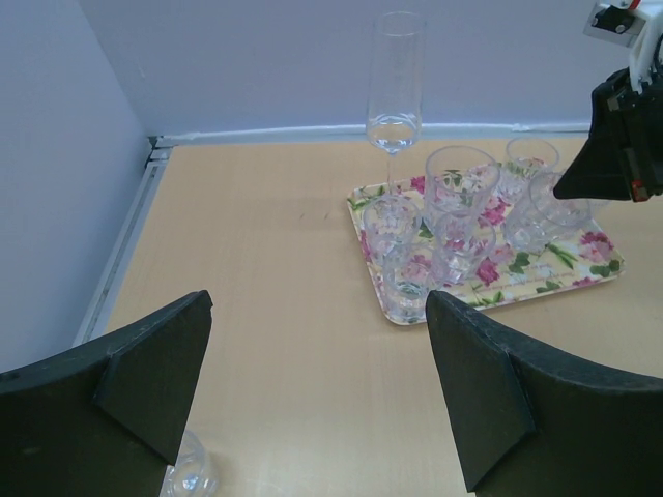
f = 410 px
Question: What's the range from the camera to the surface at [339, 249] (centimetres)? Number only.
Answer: 51.6

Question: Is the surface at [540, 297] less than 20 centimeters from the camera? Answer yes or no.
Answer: no

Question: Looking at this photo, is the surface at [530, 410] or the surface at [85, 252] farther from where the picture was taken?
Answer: surface at [85, 252]

